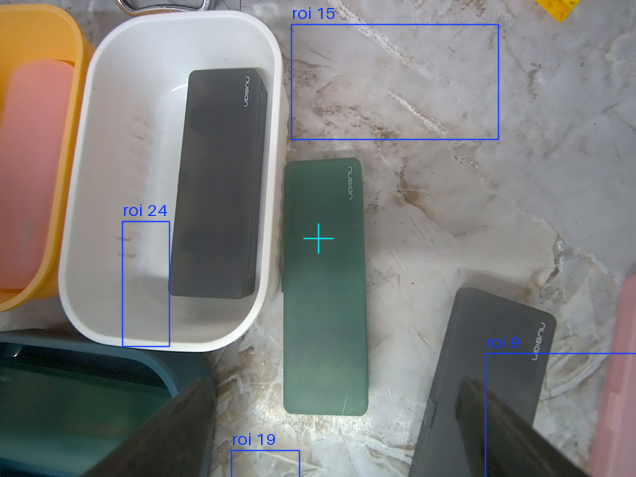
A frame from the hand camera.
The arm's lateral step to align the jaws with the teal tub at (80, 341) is 18.9 centimetres left.
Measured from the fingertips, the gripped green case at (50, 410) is 29.0 centimetres away.
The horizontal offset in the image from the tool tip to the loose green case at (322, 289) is 1.3 centimetres left.
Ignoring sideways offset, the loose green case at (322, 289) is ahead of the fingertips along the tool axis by 12.2 centimetres.
